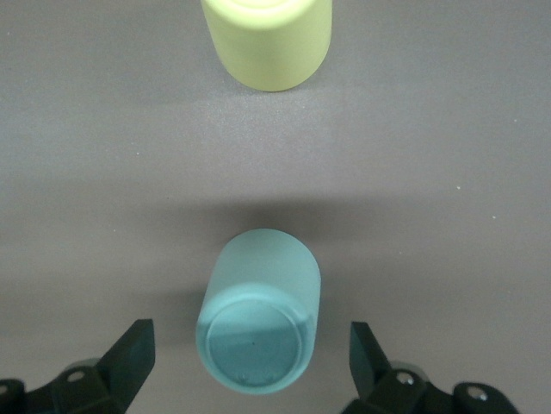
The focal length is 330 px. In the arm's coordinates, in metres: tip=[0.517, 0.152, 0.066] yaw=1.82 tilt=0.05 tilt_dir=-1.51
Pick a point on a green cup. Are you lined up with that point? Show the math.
Green cup: pixel (259, 319)
Spot straight below the gripper: (255, 329)
Offset right in the picture ~ 0.003 m
Offset up in the picture ~ 0.013 m
Picture right, in the arm's axes = (cos(yaw), sin(yaw)) = (cos(1.82), sin(1.82)) = (-0.247, 0.969)
Picture up, in the arm's axes = (-sin(yaw), cos(yaw)) = (-0.969, -0.247)
Move = offset right * picture right + offset up * picture up = 0.003 * (-0.247, 0.969) + 0.013 * (-0.969, -0.247) = (-0.013, 0.000) m
Target = tip + move = (0.517, 0.152) + (-0.013, 0.000) = (0.504, 0.152) m
Length of the move = sqrt((-0.013)**2 + 0.000**2) = 0.013 m
Lined up (within 0.02 m)? 0.013 < 0.02, so yes
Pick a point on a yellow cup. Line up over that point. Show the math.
Yellow cup: pixel (266, 38)
Spot straight below the gripper: (255, 329)
Offset right in the picture ~ 0.008 m
Offset up in the picture ~ 0.136 m
Picture right, in the arm's axes = (cos(yaw), sin(yaw)) = (cos(1.82), sin(1.82)) = (-0.247, 0.969)
Picture up, in the arm's axes = (-sin(yaw), cos(yaw)) = (-0.969, -0.247)
Move = offset right * picture right + offset up * picture up = 0.008 * (-0.247, 0.969) + 0.136 * (-0.969, -0.247) = (-0.134, -0.026) m
Target = tip + move = (0.517, 0.152) + (-0.134, -0.026) = (0.383, 0.126) m
Length of the move = sqrt((-0.134)**2 + (-0.026)**2) = 0.136 m
Lined up to begin with (within 0.02 m)? 0.136 >= 0.02, so no
